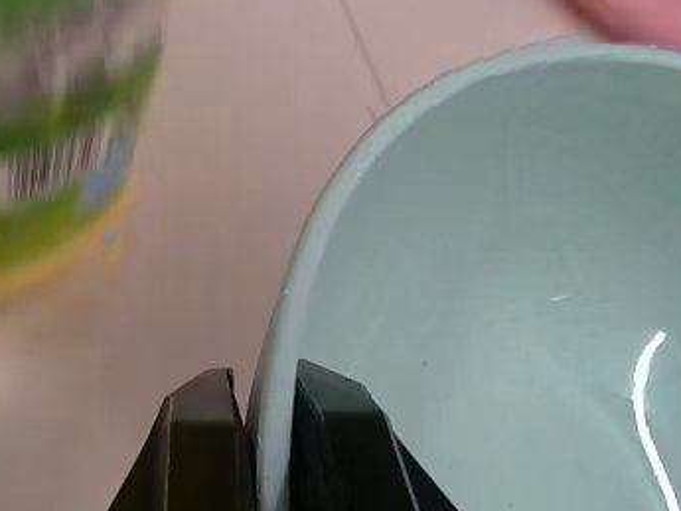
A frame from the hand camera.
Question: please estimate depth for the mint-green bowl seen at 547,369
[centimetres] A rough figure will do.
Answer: 15 centimetres.

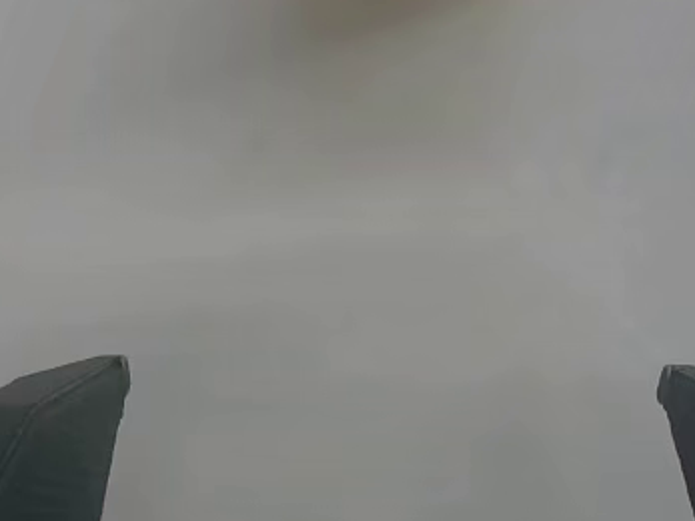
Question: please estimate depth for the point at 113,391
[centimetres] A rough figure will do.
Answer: 9 centimetres.

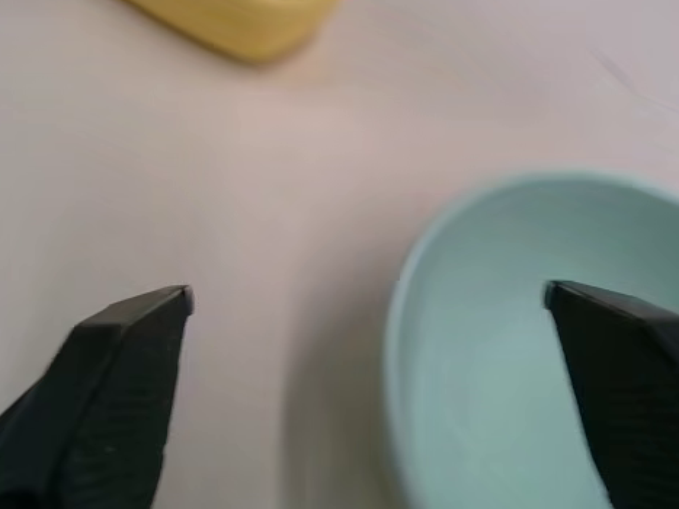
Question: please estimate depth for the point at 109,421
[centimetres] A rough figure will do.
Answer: 7 centimetres.

